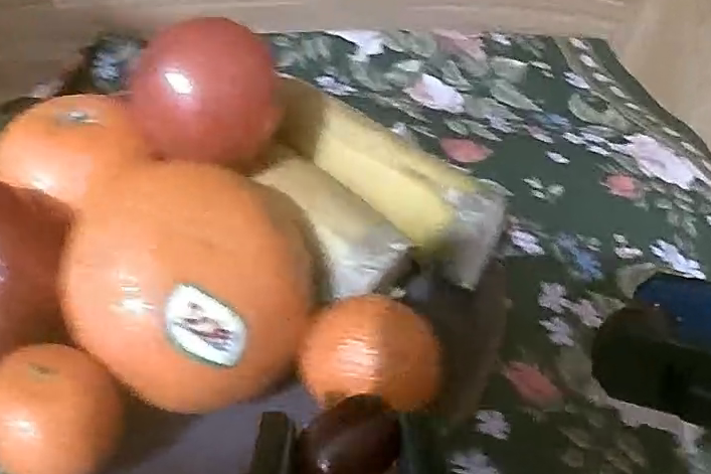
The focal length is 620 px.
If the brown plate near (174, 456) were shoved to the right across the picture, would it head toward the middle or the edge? the middle
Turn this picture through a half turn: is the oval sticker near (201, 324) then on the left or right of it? right
